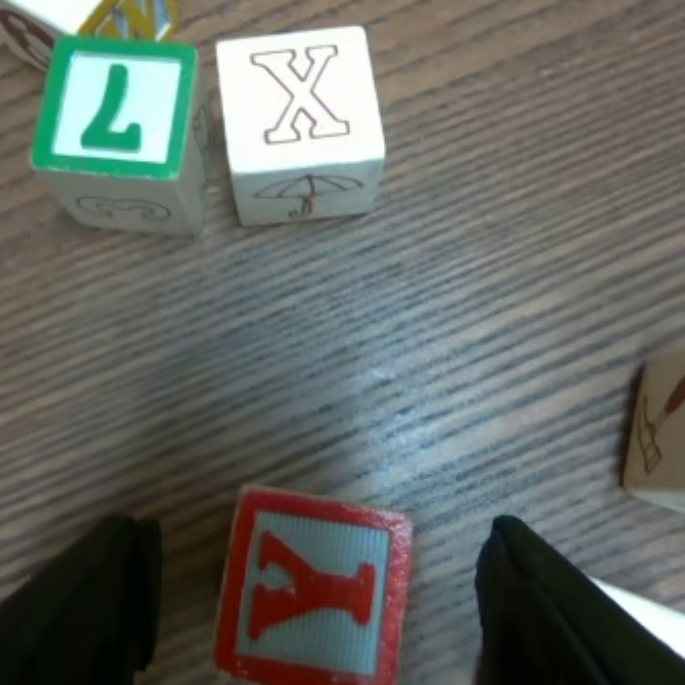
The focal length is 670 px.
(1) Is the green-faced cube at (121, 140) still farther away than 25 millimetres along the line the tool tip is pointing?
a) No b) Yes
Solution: b
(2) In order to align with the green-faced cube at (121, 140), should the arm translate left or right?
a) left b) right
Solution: a
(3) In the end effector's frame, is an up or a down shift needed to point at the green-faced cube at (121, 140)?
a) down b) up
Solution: b
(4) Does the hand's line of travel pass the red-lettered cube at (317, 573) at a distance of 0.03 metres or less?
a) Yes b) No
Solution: a
